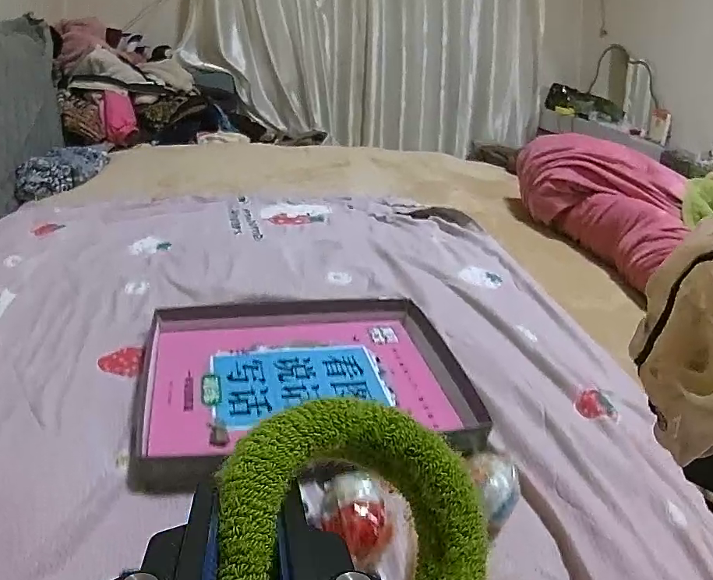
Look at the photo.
How far do you reckon the shallow box located at (x=447, y=362) is from the surface at (x=359, y=132), in millimeters? Roughly is fine. Digits only. Answer: 2509
How far do you reckon the surface at (x=502, y=462) is from the surface at (x=249, y=397), in millimeters? Roughly is fine. Digits only. Answer: 241
How far do you reckon the surface at (x=484, y=125) is from the surface at (x=61, y=339), in millimeters? Roughly is fine. Digits only. Answer: 3054
How far do you reckon the surface at (x=400, y=341) is from the surface at (x=51, y=175), in millimeters? Roughly is fine. Digits only. Answer: 1071
